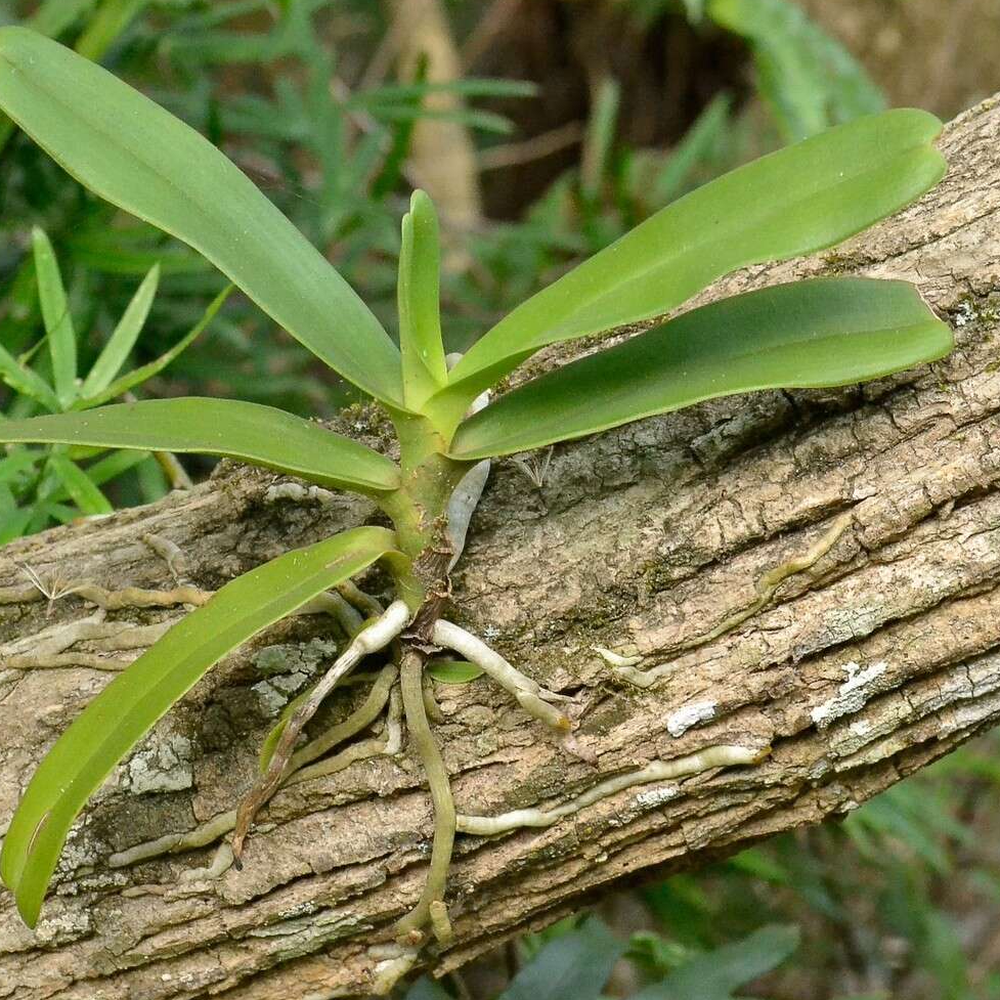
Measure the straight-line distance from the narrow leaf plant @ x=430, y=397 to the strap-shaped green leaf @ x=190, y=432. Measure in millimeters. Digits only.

53

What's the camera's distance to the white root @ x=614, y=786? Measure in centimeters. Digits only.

43.2

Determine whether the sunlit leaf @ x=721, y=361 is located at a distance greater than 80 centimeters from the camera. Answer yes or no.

No.

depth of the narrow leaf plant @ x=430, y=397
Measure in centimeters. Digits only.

43.4

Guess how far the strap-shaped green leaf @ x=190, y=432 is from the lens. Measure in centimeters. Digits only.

41.7

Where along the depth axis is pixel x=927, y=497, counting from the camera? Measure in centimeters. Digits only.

42.6

